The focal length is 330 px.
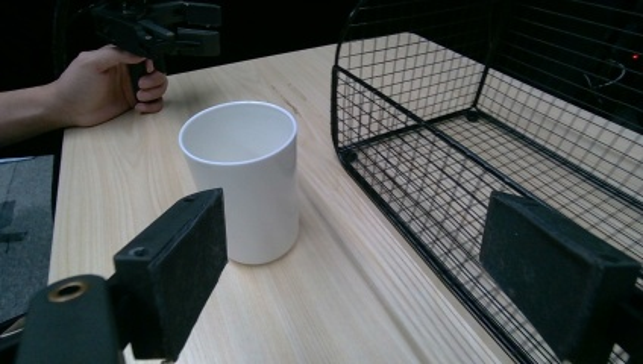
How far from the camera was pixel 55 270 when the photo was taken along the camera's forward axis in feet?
0.815

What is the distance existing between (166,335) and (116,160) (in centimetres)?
34.6

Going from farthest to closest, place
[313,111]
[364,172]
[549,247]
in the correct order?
[313,111] > [364,172] > [549,247]

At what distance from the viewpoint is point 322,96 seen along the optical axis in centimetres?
45.8

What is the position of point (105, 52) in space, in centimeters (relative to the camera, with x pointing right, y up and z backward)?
(-23.2, 13.9, -35.1)

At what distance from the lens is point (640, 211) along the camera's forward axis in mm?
292

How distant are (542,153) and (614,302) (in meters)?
0.349

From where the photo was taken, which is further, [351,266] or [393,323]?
[351,266]

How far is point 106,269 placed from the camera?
248 millimetres

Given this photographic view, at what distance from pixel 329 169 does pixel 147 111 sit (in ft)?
0.834

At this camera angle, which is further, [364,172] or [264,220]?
[364,172]

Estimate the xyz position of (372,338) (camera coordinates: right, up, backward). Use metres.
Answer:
(0.033, -0.101, -0.210)

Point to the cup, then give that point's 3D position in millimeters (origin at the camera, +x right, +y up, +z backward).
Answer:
(240, 181), at (-46, 0, -188)

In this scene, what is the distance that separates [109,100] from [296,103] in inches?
8.90

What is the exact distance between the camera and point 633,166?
0.334 metres

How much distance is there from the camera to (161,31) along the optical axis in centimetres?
33.0

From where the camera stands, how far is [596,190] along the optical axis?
311mm

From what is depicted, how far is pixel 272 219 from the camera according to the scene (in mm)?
220
